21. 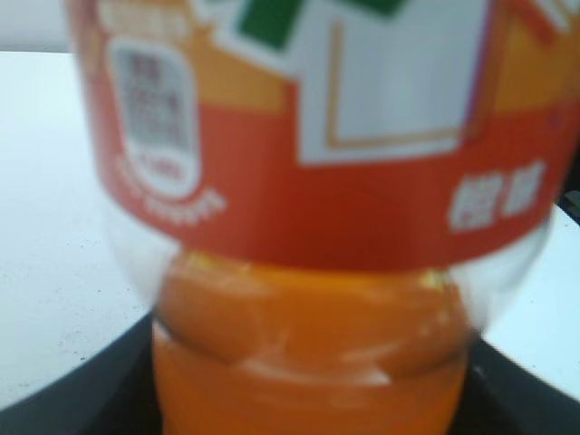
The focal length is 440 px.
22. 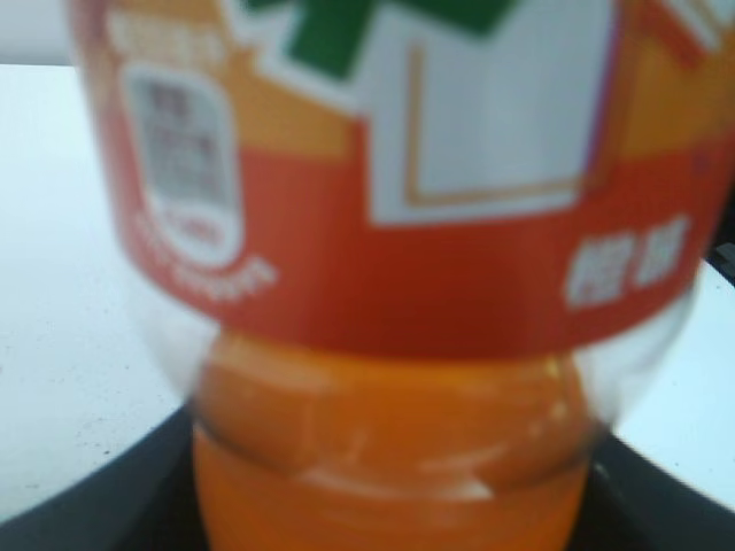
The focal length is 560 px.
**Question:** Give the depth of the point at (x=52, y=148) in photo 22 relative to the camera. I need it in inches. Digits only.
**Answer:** 12.5

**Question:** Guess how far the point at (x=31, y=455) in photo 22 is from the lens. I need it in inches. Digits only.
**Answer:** 5.9

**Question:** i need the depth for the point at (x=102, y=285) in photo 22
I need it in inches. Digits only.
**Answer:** 8.5

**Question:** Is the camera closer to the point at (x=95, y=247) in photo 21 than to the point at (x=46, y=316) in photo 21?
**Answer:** No

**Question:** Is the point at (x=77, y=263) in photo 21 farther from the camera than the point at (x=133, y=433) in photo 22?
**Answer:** Yes

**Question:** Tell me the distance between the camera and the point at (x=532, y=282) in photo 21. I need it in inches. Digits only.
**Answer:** 7.7

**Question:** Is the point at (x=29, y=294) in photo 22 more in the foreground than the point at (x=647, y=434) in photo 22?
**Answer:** No

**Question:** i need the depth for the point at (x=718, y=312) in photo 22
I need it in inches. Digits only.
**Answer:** 8.7

